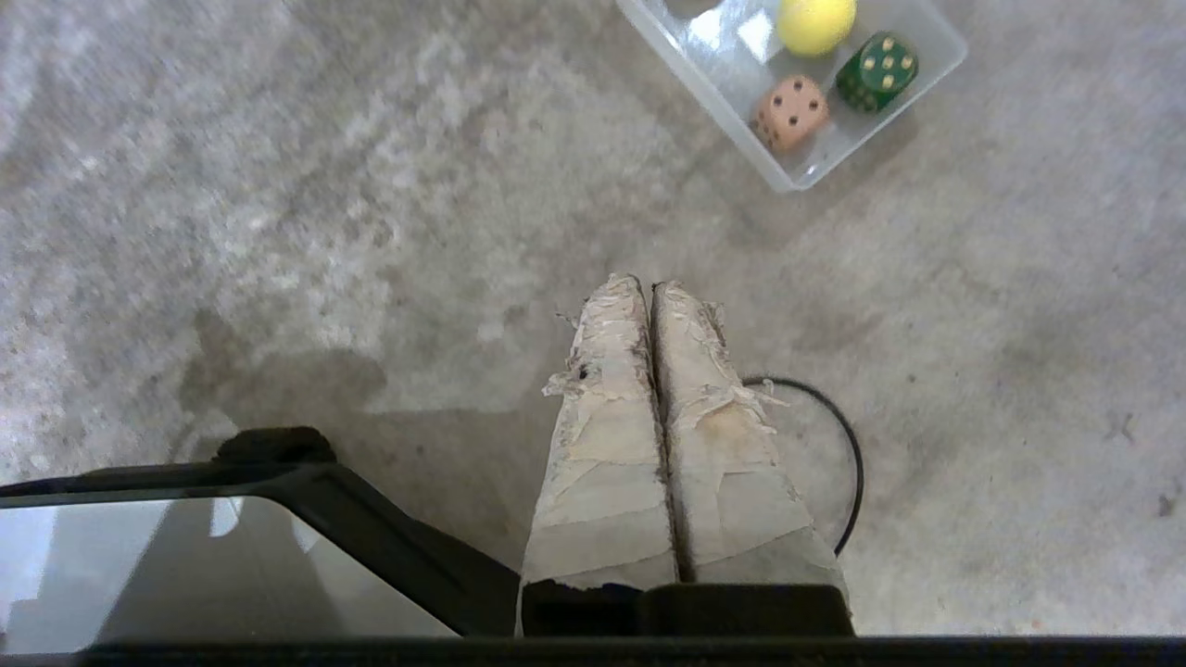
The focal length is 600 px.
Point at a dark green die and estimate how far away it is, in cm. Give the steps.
Pixel: (878, 70)
Edges: (855, 54), (899, 93)
Size in the image = sqrt((899 - 855)**2 + (93 - 54)**2) = 59 px
True size ~ 5.1 cm
Depth = focal length * true size / size in the image = 600 * 5.1 / 59 = 51.9 cm
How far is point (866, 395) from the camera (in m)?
0.565
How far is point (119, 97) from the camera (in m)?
0.607
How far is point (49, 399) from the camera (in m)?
0.625
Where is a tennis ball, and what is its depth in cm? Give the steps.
Pixel: (821, 26)
Edges: (776, 28), (851, 28)
Size in the image = 851 - 776 = 75 px
True size ~ 6.2 cm
Depth = focal length * true size / size in the image = 600 * 6.2 / 75 = 49.6 cm
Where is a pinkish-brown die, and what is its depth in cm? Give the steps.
Pixel: (792, 107)
Edges: (772, 89), (806, 136)
Size in the image = sqrt((806 - 772)**2 + (136 - 89)**2) = 58 px
True size ~ 5.0 cm
Depth = focal length * true size / size in the image = 600 * 5.0 / 58 = 51.7 cm
